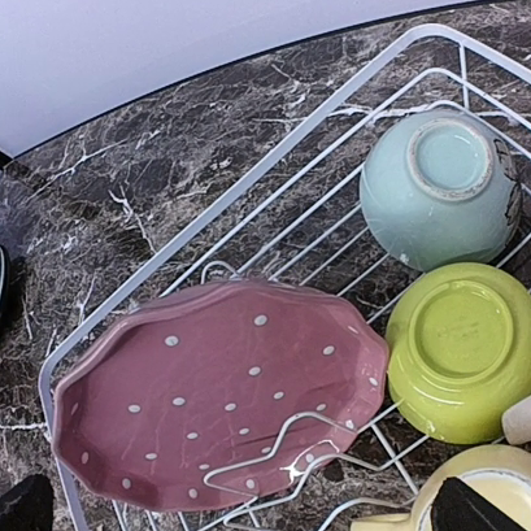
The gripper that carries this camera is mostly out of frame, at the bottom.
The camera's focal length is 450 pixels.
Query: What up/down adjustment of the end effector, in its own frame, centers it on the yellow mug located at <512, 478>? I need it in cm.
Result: 3.6 cm down
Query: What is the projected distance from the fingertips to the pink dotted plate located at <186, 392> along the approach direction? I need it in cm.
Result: 12.3 cm
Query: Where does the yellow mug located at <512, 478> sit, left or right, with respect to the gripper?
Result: right
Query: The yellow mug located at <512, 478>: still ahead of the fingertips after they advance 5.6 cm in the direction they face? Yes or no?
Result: no
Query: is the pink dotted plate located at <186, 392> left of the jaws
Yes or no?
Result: yes
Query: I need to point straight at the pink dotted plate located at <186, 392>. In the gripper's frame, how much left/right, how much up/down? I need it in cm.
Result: 3.1 cm to the left, 6.5 cm down
